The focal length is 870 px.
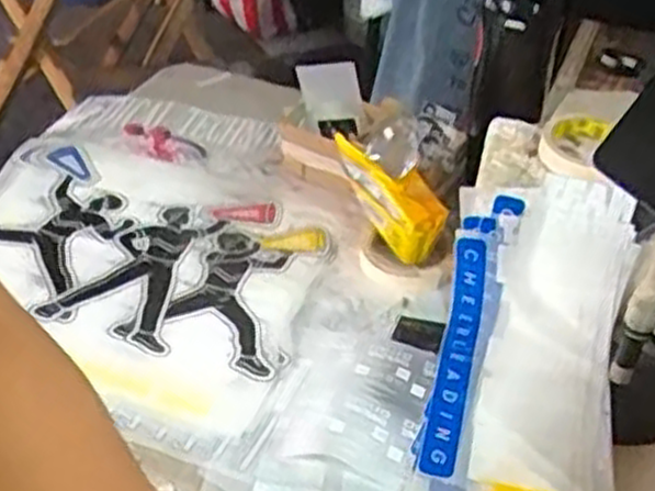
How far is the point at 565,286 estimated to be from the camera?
790 millimetres

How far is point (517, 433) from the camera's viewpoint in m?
0.70

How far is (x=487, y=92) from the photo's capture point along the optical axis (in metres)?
1.03

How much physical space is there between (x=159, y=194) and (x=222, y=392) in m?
0.29

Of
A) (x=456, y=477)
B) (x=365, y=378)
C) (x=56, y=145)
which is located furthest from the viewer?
(x=56, y=145)

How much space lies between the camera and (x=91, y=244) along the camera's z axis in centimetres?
87.8

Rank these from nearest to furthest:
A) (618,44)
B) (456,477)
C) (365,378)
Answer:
(456,477), (365,378), (618,44)

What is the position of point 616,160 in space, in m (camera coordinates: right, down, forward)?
(0.184, -0.054, 0.559)

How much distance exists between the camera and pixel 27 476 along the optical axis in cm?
34.4

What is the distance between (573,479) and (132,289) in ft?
1.41

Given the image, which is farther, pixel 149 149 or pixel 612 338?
pixel 149 149

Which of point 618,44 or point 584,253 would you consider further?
point 618,44

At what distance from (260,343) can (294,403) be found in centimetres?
7.6

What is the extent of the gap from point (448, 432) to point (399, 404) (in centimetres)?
4.6

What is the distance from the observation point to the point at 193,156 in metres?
1.03

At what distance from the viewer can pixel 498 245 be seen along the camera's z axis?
0.80 m

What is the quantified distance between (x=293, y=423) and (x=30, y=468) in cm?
37.1

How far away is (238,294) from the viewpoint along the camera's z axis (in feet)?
2.69

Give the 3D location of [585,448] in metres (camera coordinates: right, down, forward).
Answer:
(0.204, 0.161, 0.680)

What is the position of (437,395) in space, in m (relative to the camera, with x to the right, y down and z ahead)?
(0.093, 0.127, 0.731)

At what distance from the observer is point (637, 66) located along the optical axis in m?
1.34

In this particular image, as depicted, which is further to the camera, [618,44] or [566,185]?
[618,44]

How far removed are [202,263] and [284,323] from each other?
113 millimetres
